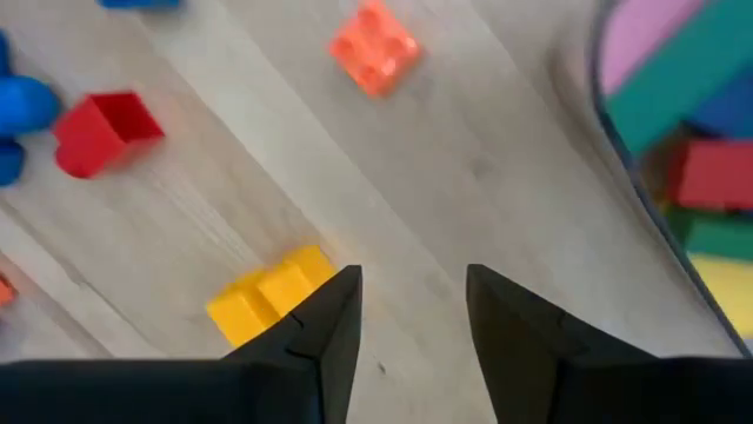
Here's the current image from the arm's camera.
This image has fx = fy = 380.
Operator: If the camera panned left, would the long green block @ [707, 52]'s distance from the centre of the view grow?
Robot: yes
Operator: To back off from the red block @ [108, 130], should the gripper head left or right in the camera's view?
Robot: right
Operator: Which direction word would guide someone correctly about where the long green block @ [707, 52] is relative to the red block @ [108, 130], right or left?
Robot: right
